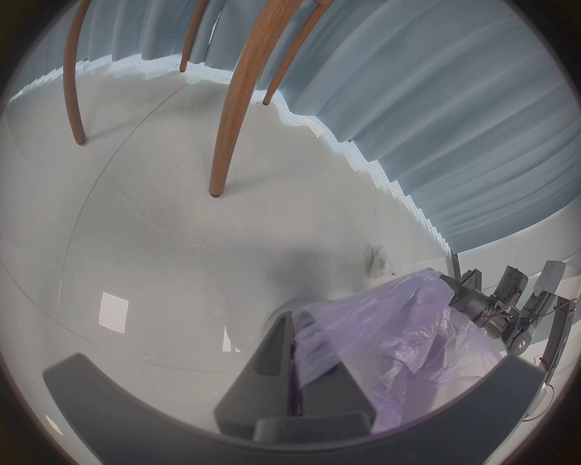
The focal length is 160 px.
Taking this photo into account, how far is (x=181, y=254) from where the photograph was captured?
228 millimetres

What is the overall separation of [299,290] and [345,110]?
62.1cm

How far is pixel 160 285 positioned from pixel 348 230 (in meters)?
0.473

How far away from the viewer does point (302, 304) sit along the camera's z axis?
12.57 inches

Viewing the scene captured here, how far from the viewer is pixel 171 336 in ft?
0.588

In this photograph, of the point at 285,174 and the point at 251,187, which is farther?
the point at 285,174

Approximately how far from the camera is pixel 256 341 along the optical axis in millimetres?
247

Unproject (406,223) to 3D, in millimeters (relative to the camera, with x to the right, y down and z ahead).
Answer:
(663, -54, 768)

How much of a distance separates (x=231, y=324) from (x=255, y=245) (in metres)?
0.151

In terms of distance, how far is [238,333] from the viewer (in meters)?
0.235

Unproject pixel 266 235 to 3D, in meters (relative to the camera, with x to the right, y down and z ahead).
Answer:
(-0.048, 0.006, 0.320)

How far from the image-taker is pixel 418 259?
0.740m

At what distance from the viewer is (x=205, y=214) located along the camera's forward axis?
0.882 feet

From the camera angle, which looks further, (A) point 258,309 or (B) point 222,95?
(B) point 222,95

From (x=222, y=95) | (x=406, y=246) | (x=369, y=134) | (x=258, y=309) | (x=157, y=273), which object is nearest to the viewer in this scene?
(x=157, y=273)

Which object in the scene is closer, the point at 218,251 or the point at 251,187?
the point at 218,251

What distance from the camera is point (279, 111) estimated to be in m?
0.487

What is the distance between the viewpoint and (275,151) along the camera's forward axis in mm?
407

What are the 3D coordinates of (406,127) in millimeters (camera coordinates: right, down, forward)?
(447, -405, 443)

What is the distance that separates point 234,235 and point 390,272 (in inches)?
17.54

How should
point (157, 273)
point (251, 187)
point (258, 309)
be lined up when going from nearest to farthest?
point (157, 273) → point (258, 309) → point (251, 187)

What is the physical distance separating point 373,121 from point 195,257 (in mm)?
768

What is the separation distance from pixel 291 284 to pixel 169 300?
227 millimetres
